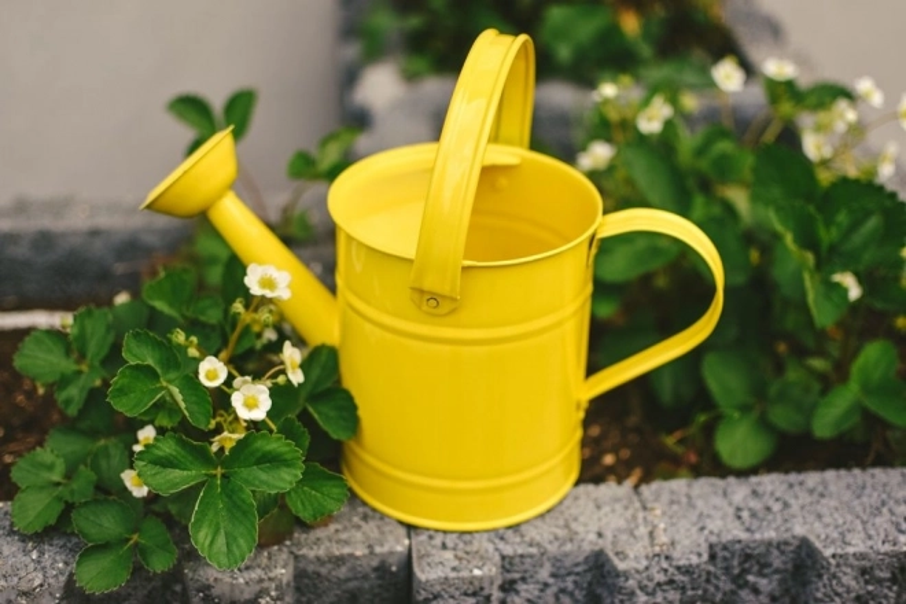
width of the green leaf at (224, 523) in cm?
roughly 3.3 cm
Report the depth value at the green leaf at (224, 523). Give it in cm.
It's 78.4 cm away.
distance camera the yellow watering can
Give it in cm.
About 79.6 cm.
